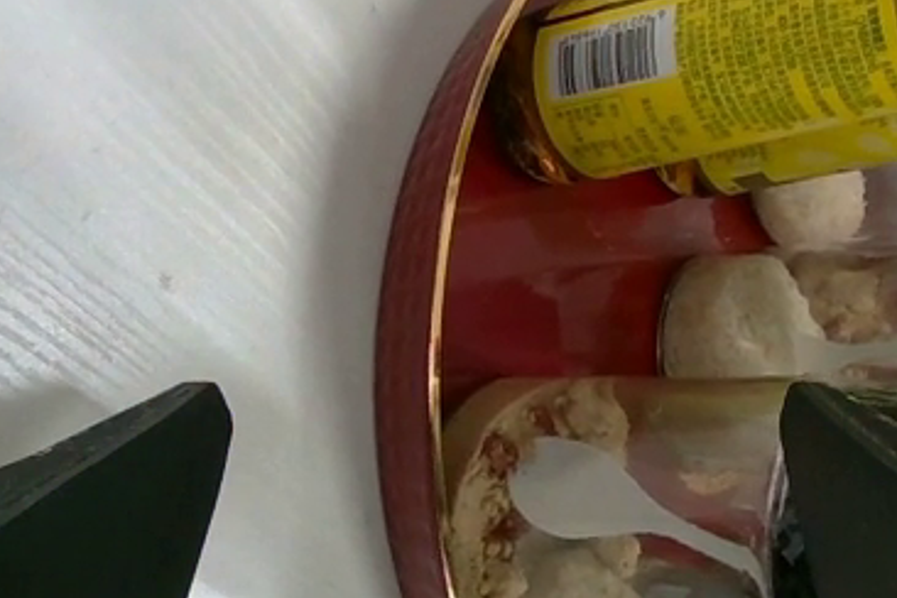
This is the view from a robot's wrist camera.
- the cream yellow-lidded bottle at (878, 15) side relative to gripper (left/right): right
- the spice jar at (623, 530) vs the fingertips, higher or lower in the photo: lower
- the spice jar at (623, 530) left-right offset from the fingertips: right: 2.3 cm
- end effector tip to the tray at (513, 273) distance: 9.4 cm
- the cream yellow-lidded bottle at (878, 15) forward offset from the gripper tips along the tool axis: 6.7 cm
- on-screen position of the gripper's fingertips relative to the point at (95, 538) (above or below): above
